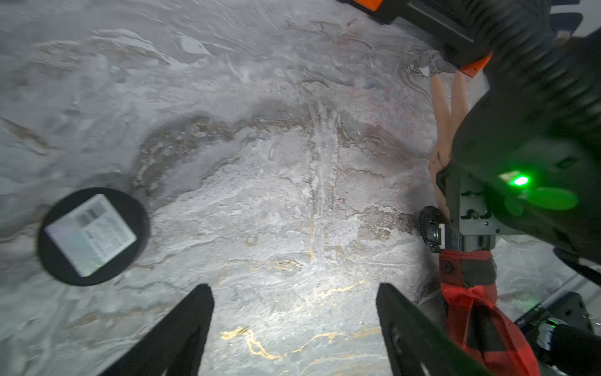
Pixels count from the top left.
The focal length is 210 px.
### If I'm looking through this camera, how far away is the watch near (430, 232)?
257 millimetres

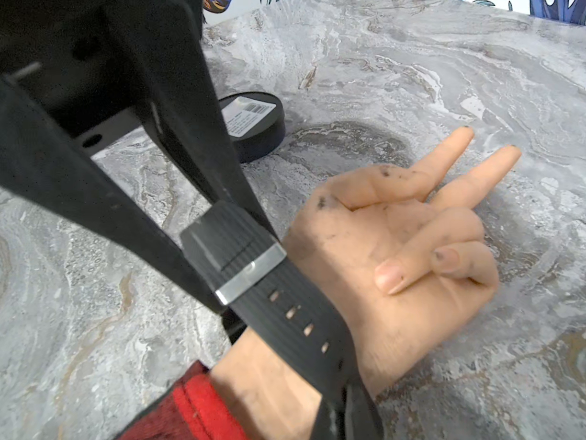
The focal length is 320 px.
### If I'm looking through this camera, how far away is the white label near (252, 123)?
287 millimetres

